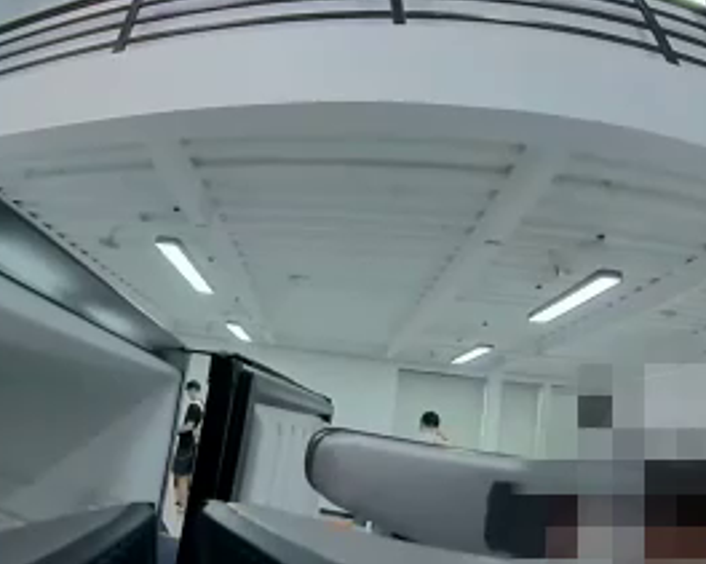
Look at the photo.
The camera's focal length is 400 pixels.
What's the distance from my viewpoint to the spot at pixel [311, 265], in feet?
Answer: Maybe 12.3 feet.
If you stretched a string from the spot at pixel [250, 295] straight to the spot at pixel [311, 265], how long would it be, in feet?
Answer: I get 3.6 feet.
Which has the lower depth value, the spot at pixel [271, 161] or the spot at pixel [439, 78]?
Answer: The closer one is the spot at pixel [439, 78].
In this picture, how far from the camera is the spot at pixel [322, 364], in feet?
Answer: Its depth is about 21.7 feet.
